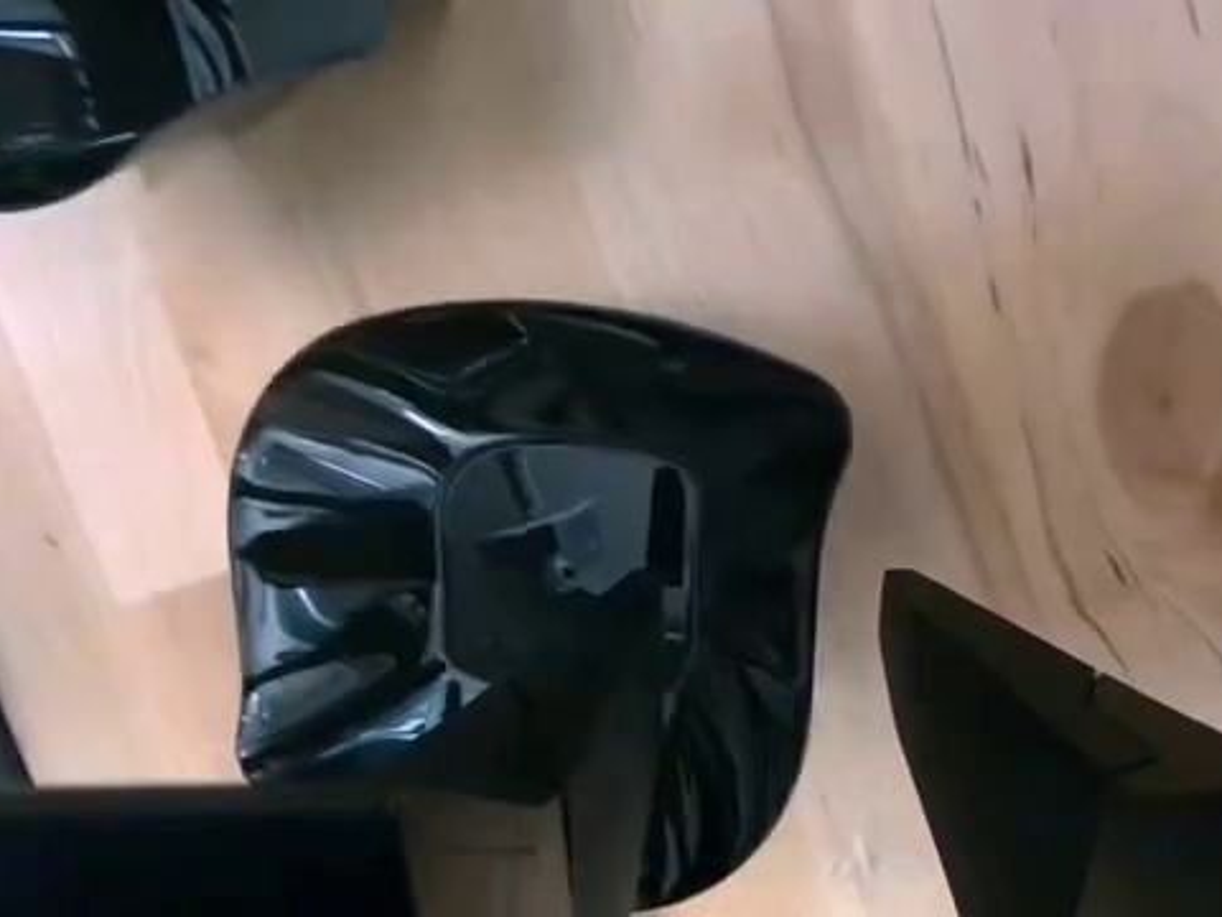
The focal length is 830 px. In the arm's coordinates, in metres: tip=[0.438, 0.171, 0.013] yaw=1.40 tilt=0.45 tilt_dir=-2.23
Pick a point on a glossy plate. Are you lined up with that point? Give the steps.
Glossy plate: at (523, 599)
Going straight down, the gripper lands at: (784, 601)
Error right in the image ≈ -0.028 m
Error up in the image ≈ 0.002 m
Image right, in the arm's axes = (cos(yaw), sin(yaw)) = (cos(1.40), sin(1.40)) = (0.170, 0.985)
Image up, in the arm's axes = (-sin(yaw), cos(yaw)) = (-0.985, 0.170)
Move = error right × image right + error up × image up = -0.028 × (0.170, 0.985) + 0.002 × (-0.985, 0.170) = (-0.007, -0.027) m
Target = tip + move = (0.438, 0.171) + (-0.007, -0.027) = (0.431, 0.144) m
Length of the move = √((-0.007)² + (-0.027)²) = 0.028 m
Lined up (within 0.02 m)? 0.028 ≥ 0.02, so no
